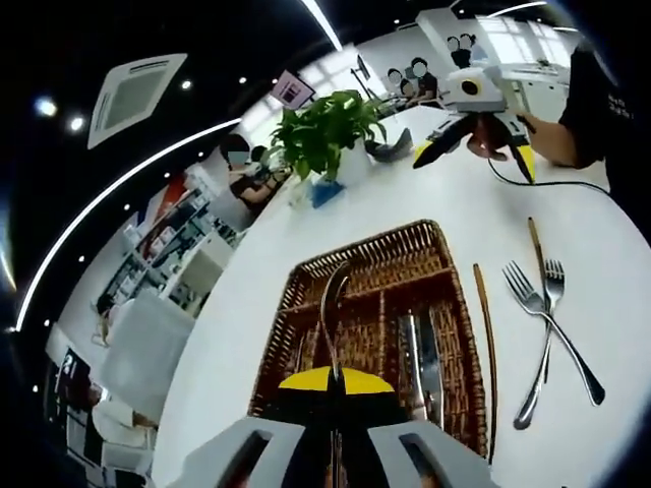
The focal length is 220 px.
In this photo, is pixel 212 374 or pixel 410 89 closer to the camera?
pixel 212 374

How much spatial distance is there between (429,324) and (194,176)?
5541 mm

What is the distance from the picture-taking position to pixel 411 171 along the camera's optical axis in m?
0.504

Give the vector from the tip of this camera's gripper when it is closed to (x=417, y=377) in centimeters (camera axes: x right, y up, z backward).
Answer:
(8.3, -6.3, -5.8)

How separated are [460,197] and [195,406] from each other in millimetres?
720

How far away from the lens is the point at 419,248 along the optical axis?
302mm

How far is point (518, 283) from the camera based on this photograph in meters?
0.178

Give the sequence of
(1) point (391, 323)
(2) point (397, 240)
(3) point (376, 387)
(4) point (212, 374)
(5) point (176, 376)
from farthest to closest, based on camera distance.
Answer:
(5) point (176, 376) > (4) point (212, 374) > (2) point (397, 240) > (1) point (391, 323) > (3) point (376, 387)

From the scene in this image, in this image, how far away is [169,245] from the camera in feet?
10.113

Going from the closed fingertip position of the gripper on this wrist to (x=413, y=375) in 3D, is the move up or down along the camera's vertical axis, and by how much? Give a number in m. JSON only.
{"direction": "down", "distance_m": 0.063}

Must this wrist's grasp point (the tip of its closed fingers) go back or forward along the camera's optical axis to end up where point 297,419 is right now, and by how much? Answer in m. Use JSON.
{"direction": "back", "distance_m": 0.063}

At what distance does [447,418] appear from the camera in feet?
0.454

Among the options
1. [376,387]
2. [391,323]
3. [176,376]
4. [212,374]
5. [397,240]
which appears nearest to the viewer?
[376,387]

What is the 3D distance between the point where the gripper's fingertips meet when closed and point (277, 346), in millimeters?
190

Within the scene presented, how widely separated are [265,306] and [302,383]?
38.8 centimetres

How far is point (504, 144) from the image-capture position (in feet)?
0.666

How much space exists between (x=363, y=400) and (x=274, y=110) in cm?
530.0

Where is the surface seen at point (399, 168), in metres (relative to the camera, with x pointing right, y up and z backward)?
(0.179, 0.277, -0.558)

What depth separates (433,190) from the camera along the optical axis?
0.395m

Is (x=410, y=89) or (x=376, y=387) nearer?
(x=376, y=387)

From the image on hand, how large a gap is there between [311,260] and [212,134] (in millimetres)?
5380

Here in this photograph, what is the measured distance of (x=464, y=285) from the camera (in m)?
0.230

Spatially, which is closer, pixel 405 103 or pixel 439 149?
pixel 439 149

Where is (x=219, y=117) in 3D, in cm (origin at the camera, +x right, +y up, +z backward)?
(-250.8, 311.7, -324.8)

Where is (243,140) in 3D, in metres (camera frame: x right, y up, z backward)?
(-0.631, 0.831, -1.174)

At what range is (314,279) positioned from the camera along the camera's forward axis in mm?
376

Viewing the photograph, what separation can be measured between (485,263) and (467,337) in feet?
0.433
